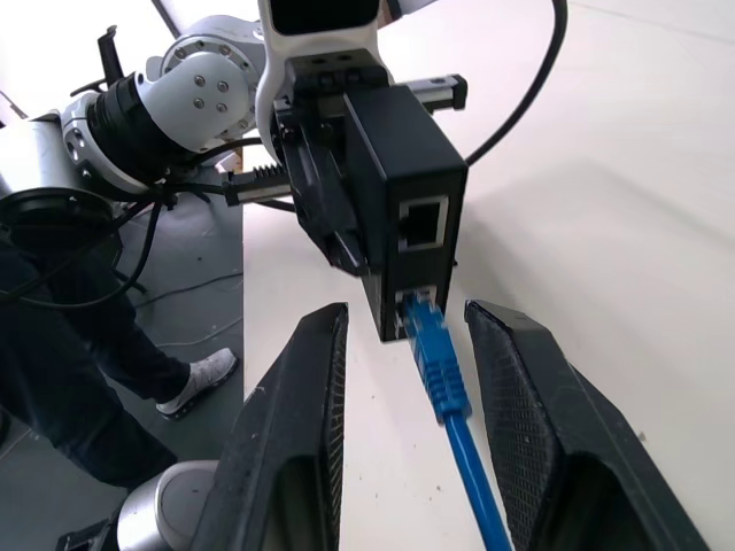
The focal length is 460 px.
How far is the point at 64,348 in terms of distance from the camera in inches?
32.65

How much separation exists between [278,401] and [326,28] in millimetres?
136

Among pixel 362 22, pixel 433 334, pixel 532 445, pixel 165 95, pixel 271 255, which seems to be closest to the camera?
pixel 532 445

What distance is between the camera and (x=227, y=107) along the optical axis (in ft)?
0.72

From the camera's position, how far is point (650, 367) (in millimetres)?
187

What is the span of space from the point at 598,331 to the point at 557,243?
0.196 ft

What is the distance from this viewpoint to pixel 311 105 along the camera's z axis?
151 millimetres

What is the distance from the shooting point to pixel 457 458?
3.44 inches

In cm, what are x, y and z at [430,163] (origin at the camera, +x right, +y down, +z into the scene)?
(1.5, -2.5, 10.2)

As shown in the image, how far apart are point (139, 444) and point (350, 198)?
3.413 feet

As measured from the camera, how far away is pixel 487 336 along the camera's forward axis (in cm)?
8.7

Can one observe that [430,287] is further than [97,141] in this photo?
No

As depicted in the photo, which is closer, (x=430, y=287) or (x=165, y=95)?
(x=430, y=287)

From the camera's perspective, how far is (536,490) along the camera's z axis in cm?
6.3

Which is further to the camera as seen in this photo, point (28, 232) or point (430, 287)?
point (28, 232)

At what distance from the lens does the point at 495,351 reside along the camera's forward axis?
81mm

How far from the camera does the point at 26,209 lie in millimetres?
233

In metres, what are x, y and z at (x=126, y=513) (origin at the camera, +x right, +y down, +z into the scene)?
(-0.175, 0.179, 0.335)

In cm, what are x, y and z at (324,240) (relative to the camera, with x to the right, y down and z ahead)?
(-1.0, -1.0, 12.7)

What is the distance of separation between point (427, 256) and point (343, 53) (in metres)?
0.09

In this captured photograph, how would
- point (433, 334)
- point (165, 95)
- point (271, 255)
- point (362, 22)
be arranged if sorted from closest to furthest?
1. point (433, 334)
2. point (362, 22)
3. point (165, 95)
4. point (271, 255)

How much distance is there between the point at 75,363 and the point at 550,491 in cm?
97.4

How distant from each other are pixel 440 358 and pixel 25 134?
0.26 m
